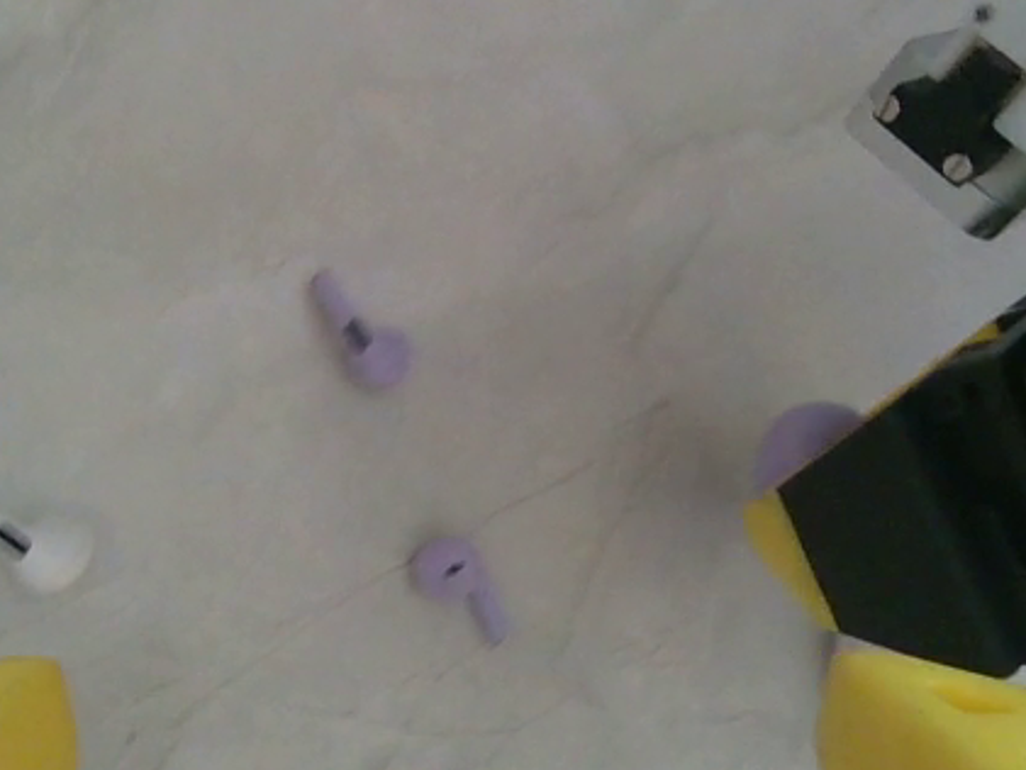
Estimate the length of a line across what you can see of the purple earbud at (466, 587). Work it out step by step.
Actual span ≈ 3.1 cm
Endpoints: (424, 545), (509, 629)
Apparent span = √((509 − 424)² + (629 − 545)²) = 120 px
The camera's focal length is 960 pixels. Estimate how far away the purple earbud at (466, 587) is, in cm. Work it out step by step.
Depth = focal length × actual span / apparent span = 960 × 3.1 / 120 = 24.8 cm
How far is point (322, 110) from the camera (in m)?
0.258
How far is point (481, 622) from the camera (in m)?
0.242
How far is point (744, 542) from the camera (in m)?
0.289
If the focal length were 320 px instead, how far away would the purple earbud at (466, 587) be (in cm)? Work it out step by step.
Depth = focal length × actual span / apparent span = 320 × 3.1 / 120 = 8.3 cm
